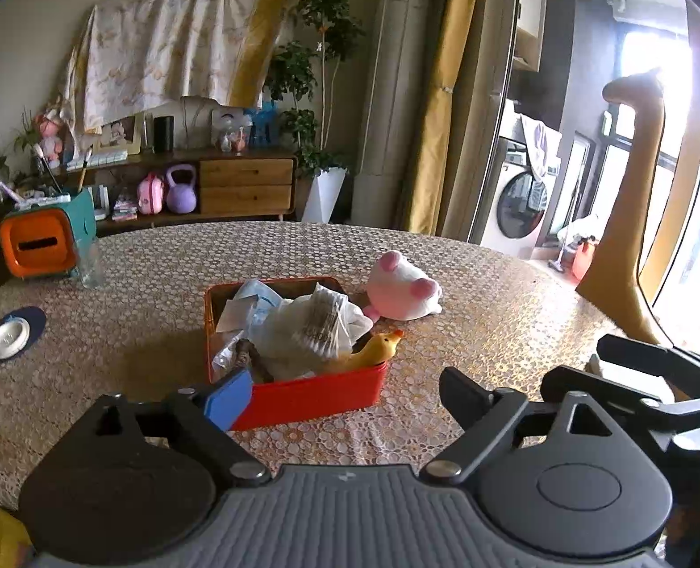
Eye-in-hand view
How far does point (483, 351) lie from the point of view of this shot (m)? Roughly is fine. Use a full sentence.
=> Point (483, 351) lies at roughly 0.48m from the camera.
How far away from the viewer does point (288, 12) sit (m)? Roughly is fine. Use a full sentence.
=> The distance between the lens and point (288, 12) is 1.40m.
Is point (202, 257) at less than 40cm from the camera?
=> No
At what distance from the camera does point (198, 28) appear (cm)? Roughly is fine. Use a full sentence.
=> In this image, the depth of point (198, 28) is roughly 128cm.
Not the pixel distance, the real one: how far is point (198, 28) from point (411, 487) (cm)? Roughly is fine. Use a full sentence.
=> Point (411, 487) lies at a distance from point (198, 28) of about 207cm.
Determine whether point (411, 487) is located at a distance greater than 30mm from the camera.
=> Yes
